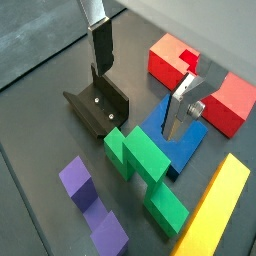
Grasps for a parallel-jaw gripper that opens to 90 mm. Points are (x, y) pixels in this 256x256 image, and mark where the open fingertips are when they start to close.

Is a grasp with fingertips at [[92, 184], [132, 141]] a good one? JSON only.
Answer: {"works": false, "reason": "finger_hits_object"}

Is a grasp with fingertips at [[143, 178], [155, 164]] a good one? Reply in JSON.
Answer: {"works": false, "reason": "too_narrow"}

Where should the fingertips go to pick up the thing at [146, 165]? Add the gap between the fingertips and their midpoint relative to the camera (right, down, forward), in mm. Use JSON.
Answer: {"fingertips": [[131, 189], [154, 142]], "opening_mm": 68, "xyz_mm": [28, 40, 232]}

